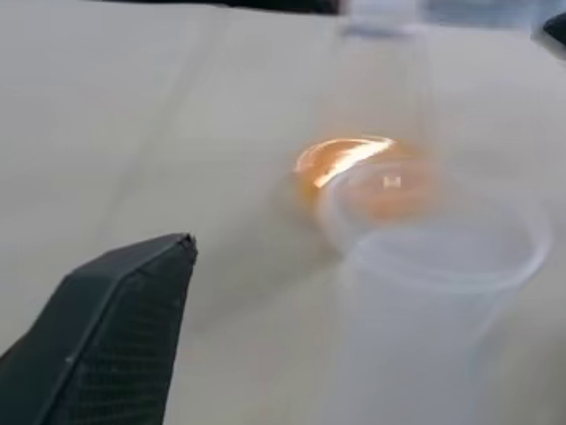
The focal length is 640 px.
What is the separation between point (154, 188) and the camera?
1.436ft

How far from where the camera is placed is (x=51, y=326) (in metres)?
0.070

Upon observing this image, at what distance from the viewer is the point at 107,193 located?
0.434 metres

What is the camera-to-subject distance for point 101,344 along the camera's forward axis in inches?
2.70

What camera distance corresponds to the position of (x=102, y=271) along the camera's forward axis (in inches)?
3.15

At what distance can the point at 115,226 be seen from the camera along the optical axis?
40.5 cm

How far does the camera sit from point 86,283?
7.7 cm

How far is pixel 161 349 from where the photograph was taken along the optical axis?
0.088m

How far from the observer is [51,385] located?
6.2 cm
